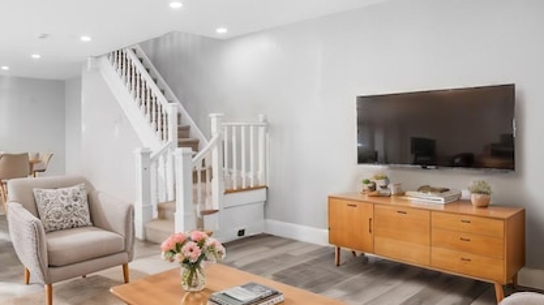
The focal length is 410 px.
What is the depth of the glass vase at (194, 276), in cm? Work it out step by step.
Edge pixels: (193, 265), (193, 292)
Actual span ≈ 14.7 cm
Span in the image = 292 − 265 = 27 px
Distance from the camera = focal length × actual span ÷ span in the image = 410 × 14.7 ÷ 27 = 223.2 cm
